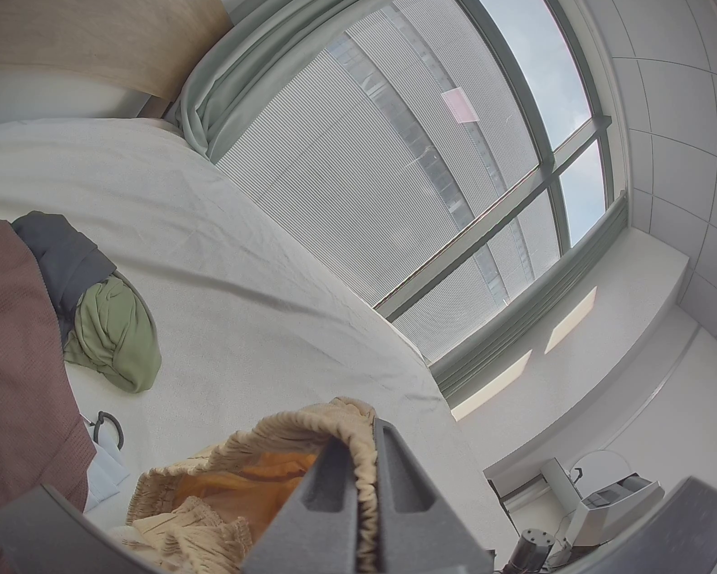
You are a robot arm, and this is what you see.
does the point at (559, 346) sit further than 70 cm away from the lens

Yep

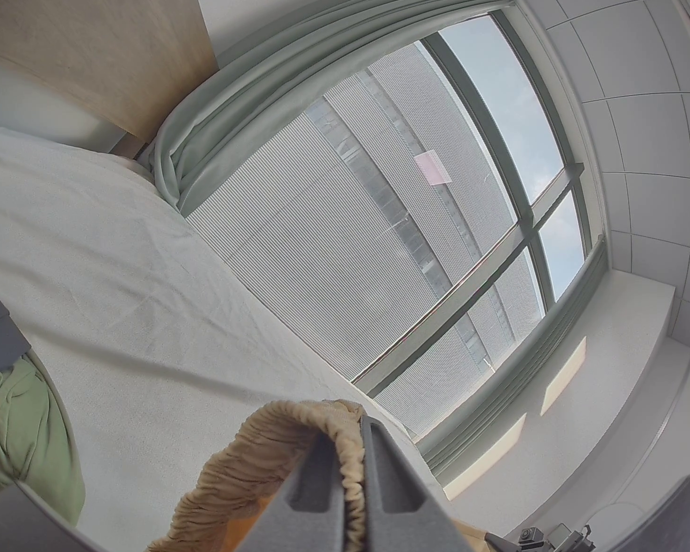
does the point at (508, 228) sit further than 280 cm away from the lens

Nope

